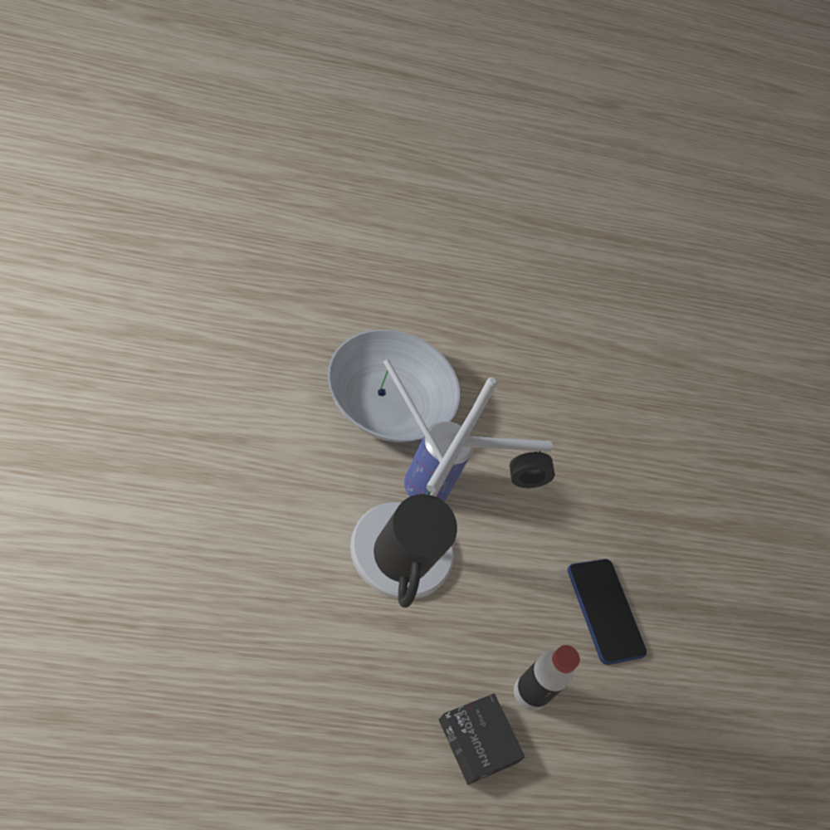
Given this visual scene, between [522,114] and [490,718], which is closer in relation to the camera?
[490,718]

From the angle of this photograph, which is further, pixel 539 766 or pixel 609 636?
pixel 609 636

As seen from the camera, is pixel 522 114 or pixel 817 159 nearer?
pixel 522 114

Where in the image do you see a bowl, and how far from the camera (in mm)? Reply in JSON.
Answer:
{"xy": [415, 371], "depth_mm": 1472}

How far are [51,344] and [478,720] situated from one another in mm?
760

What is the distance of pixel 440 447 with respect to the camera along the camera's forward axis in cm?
127.3

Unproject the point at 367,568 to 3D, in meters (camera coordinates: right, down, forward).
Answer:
(-0.062, 0.198, 1.271)

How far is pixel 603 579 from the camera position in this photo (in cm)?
135.9

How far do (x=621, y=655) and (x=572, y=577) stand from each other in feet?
0.397

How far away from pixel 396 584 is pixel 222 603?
22.0cm

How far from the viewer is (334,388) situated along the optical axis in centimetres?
139.8

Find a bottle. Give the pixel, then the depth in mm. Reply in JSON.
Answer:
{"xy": [546, 677], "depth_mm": 1162}

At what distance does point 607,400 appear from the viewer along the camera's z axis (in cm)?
155.8

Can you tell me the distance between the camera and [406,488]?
136.0 cm

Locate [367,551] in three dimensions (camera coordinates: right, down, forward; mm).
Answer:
(-62, 178, 1285)

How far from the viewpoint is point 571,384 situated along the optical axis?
1.557 meters

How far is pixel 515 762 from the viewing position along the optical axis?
1173 mm

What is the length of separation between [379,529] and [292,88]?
0.905 m

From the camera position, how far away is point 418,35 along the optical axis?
1.982 m
